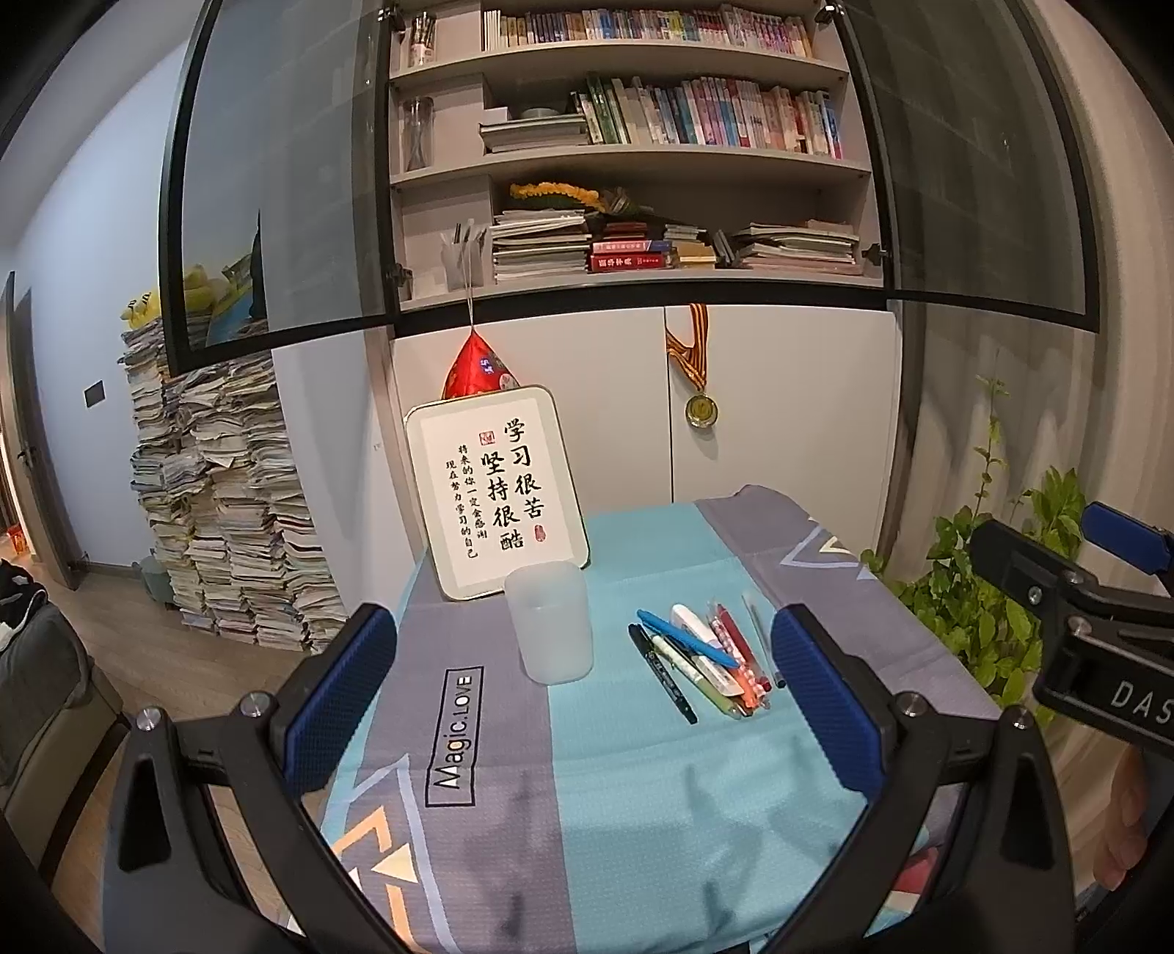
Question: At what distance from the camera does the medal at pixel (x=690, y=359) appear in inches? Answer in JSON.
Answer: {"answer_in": 31.0}

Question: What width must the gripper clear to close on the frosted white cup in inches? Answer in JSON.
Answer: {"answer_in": 2.5}

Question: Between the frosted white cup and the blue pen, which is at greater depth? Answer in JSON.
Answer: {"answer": "blue pen"}

